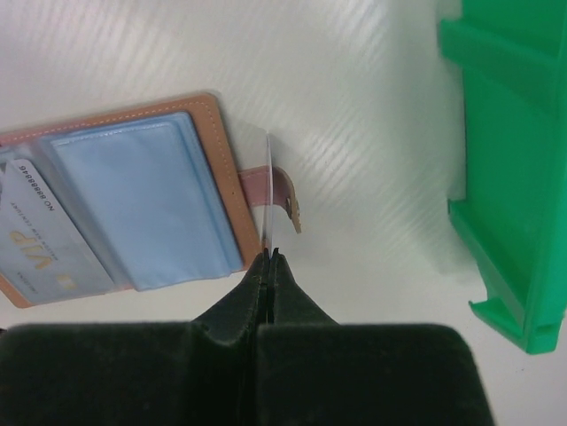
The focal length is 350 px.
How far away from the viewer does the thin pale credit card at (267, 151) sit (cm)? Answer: Maybe 16cm.
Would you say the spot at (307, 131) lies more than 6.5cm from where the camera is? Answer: Yes
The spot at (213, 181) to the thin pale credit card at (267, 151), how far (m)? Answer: 0.03m or so.
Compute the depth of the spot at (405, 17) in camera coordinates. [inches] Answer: It's 5in away.
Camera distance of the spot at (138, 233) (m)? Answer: The spot at (138, 233) sits about 0.18m away.
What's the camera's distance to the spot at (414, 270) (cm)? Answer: About 22cm from the camera.
